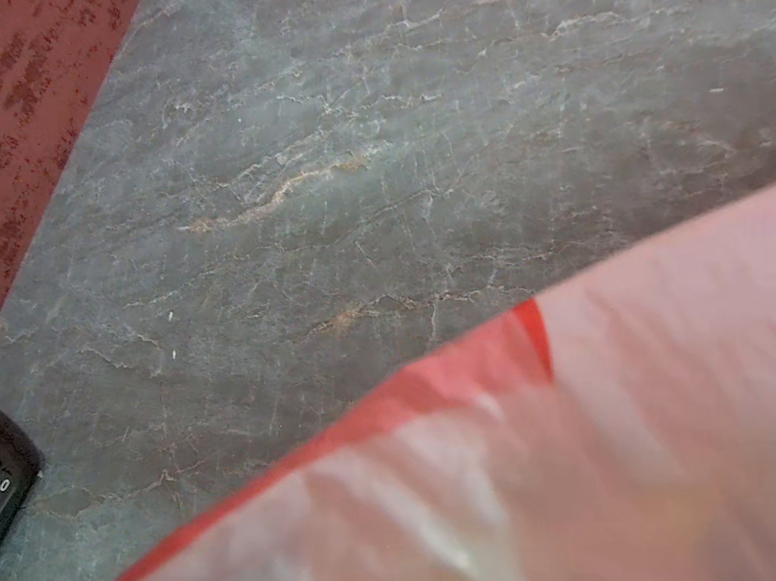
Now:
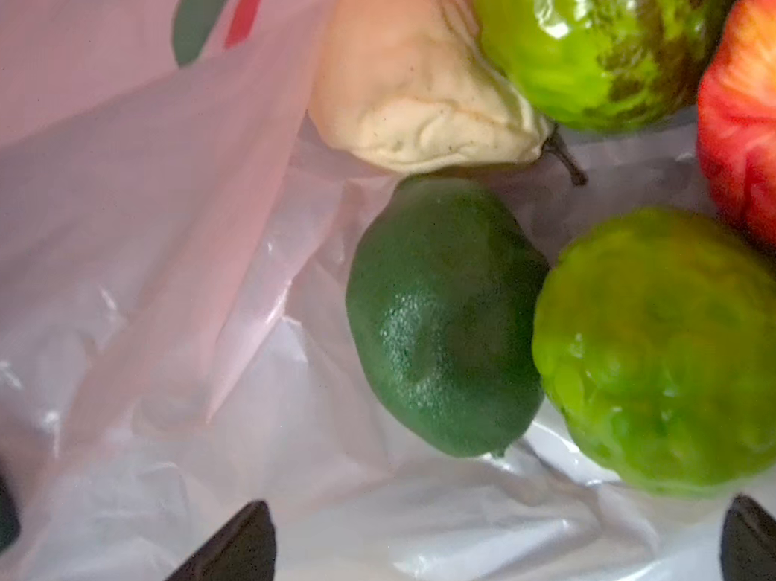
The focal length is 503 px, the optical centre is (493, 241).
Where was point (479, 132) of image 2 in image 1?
out of view
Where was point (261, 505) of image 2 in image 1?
moved
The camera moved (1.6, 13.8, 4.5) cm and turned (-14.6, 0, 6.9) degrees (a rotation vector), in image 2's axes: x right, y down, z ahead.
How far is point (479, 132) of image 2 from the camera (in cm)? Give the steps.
In image 1: out of view, so can't triangulate
Estimated depth ≈ 15.5 cm
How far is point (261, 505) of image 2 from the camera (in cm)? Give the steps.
In image 1: it moved, so can't triangulate
Estimated depth ≈ 9.3 cm
